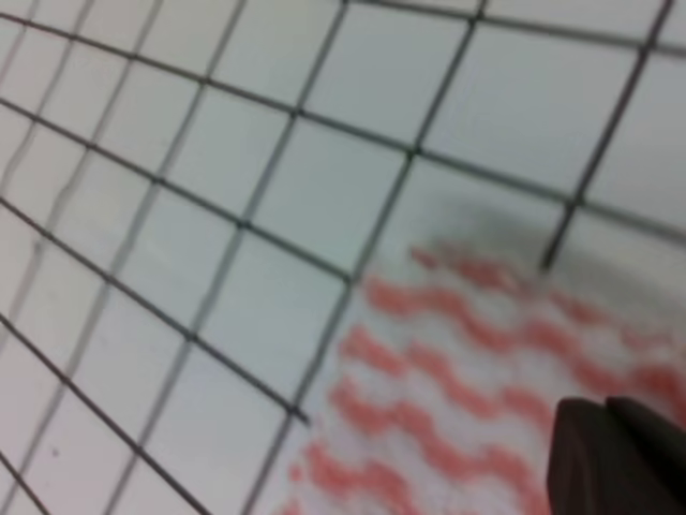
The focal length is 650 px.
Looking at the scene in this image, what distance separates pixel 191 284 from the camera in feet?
0.73

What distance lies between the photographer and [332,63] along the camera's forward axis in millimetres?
214

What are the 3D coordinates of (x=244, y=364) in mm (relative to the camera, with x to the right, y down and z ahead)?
(-27, 27, 203)

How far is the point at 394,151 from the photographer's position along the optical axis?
0.633 ft

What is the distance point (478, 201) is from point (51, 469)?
0.17 meters

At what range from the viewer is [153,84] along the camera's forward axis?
0.847 feet

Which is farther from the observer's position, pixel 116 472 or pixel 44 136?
pixel 44 136

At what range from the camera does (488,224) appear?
0.17 metres

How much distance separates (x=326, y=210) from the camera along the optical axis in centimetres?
20.1

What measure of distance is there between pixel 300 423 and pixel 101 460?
0.08 meters

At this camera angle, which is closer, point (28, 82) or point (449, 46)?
point (449, 46)

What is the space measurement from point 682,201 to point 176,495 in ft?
0.54

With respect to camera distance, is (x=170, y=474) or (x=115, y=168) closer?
(x=170, y=474)

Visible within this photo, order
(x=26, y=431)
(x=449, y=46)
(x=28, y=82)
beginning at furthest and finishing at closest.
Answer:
(x=28, y=82)
(x=26, y=431)
(x=449, y=46)

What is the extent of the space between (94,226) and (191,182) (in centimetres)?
4.8

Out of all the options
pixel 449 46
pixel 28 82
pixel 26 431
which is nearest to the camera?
pixel 449 46

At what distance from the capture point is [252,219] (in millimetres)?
216

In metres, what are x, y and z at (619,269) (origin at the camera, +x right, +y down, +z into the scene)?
(0.068, -0.002, 0.155)

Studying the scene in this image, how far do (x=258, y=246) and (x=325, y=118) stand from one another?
46 mm

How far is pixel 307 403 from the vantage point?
192mm

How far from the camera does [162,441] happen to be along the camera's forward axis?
21.3cm

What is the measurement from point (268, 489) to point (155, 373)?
0.192 feet

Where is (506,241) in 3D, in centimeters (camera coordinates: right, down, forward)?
(4.6, -0.9, 17.2)
